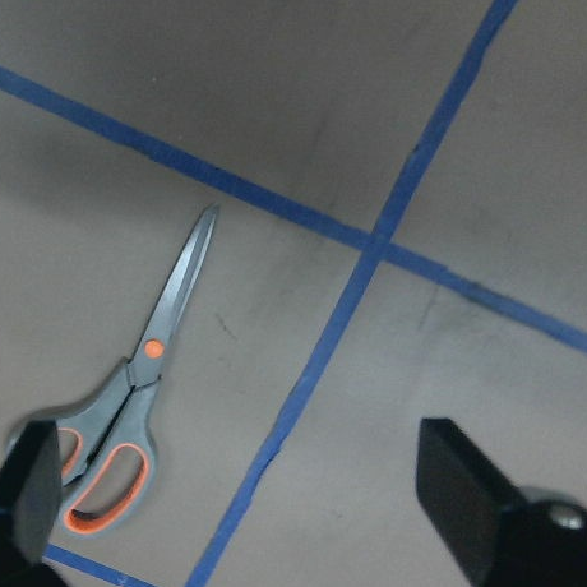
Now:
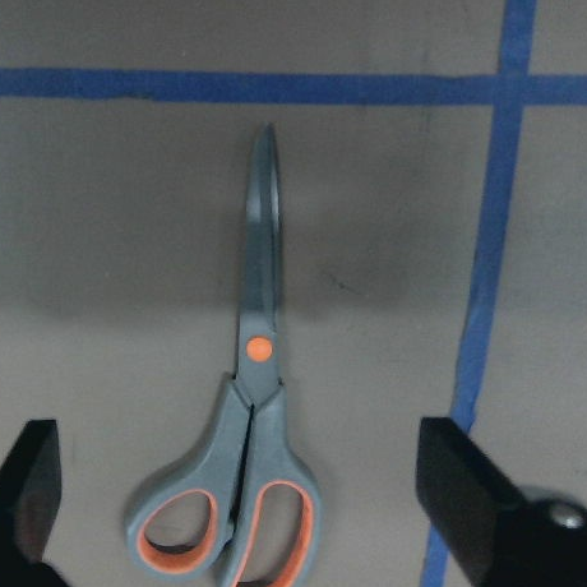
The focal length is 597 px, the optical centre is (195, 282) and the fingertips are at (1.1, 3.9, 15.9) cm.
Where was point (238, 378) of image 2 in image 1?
[131, 363]
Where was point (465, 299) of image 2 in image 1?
[301, 368]
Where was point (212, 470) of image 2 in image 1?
[88, 420]
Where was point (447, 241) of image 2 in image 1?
[304, 325]
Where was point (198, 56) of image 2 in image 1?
[189, 143]
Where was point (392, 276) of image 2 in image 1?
[260, 334]
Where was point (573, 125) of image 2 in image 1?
[405, 284]
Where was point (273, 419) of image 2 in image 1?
[144, 400]
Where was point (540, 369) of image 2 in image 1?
[332, 433]
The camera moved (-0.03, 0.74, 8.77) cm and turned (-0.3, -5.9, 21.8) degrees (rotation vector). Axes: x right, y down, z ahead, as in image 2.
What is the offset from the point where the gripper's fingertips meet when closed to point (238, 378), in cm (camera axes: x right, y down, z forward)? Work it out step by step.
Same point in image 1: (131, 363)
Lens distortion: small, but there's too little parallax to triangulate reliably
Depth by eye ≈ 23.6 cm
Right of the camera = (x - centre x) * depth / focal length = (238 - 195) * 23.6 / 597 = 1.7 cm
Down from the camera = (y - centre y) * depth / focal length = (378 - 282) * 23.6 / 597 = 3.8 cm
Offset = (right, down, depth) - fingertips = (1.7, 3.8, 23.6) - (1.1, 3.9, 15.9) = (0.6, -0.1, 7.7) cm
Between the fingers? no
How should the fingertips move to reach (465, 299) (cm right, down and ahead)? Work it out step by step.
Same point in image 1: (301, 368)
Lens distortion: small
With the camera's turn undone = (301, 368) rotated by (0.3, 5.9, -21.8) degrees = (389, 309)
Shift in x = 389 - 465 = -76 px
Pixels from centre = 389 - 195 = 194 px
Depth = (focal length * move right - pixels from centre * move ahead) / shift = (597 * (-0.03) - 194 * 8.77) / (-76) = (-17.91 - 1701.38) / (-76) = -1719.29 / (-76) = 22.6 cm
Right of the camera = (x - centre x) * depth / focal length = (465 - 195) * 22.6 / 597 = 10.2 cm
Down from the camera = (y - centre y) * depth / focal length = (299 - 282) * 22.6 / 597 = 0.6 cm
Offset = (right, down, depth) - fingertips = (10.2, 0.6, 22.6) - (1.1, 3.9, 15.9) = (9.1, -3.3, 6.7) cm
Between the fingers? no
